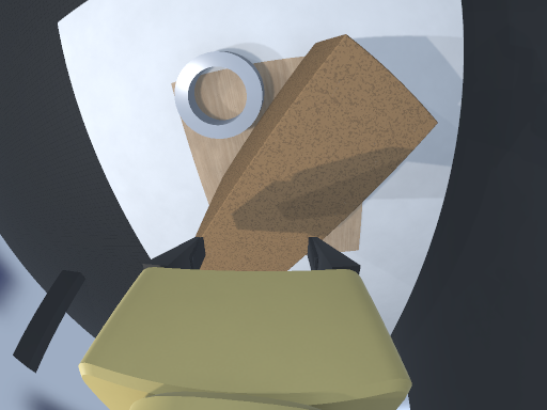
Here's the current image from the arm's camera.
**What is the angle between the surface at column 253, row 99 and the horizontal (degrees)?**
roughly 0 deg

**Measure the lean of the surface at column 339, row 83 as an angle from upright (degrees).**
roughly 90 deg

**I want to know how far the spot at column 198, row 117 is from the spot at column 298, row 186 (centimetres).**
roughly 20.2 cm

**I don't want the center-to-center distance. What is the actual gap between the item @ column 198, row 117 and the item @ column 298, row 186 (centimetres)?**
roughly 0.6 cm

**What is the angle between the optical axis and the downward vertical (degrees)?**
roughly 36 deg

